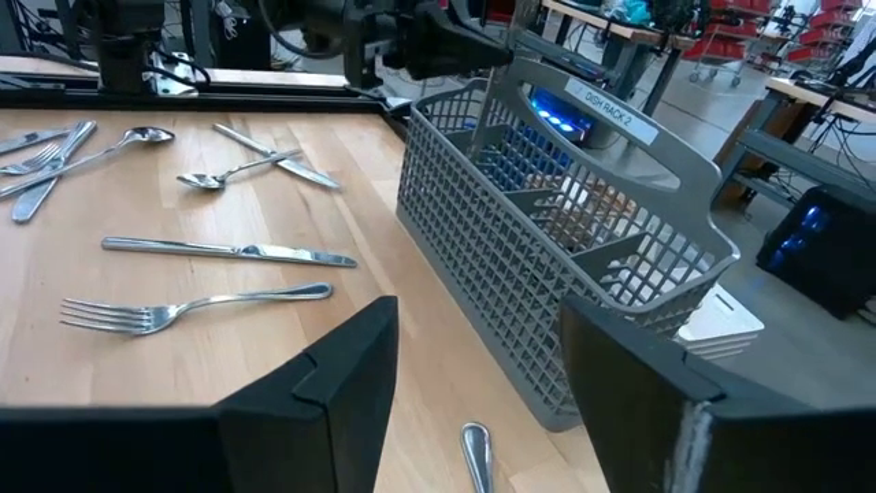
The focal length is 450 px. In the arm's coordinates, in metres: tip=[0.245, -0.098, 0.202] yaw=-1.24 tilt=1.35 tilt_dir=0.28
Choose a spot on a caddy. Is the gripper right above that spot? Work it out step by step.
Caddy: pixel (575, 233)
Spot straight below the gripper: below the image
Error right in the image ≈ 0.128 m
Error up in the image ≈ 0.237 m
Image right, in the arm's axes = (cos(yaw), sin(yaw)) = (cos(-1.24), sin(-1.24)) = (0.325, -0.946)
Image up, in the arm's axes = (-sin(yaw), cos(yaw)) = (0.946, 0.325)
Move = error right * image right + error up * image up = 0.128 * (0.325, -0.946) + 0.237 * (0.946, 0.325) = (0.266, -0.044) m
New position = tip + move = (0.245, -0.098) + (0.266, -0.044) = (0.511, -0.142) m
Length of the move = sqrt(0.266^2 + (-0.044)^2) = 0.270 m
Lined up (within 0.02 m)? 0.270 >= 0.02, so no
